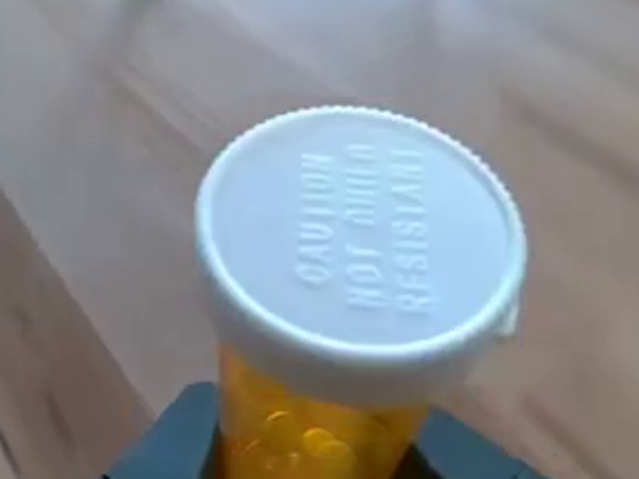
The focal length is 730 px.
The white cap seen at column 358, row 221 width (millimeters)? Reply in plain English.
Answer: The physical width of the white cap seen at column 358, row 221 comes out to 26 mm.
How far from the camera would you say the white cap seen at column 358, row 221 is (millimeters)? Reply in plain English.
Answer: The distance from the camera to the white cap seen at column 358, row 221 comes out to 60 mm.
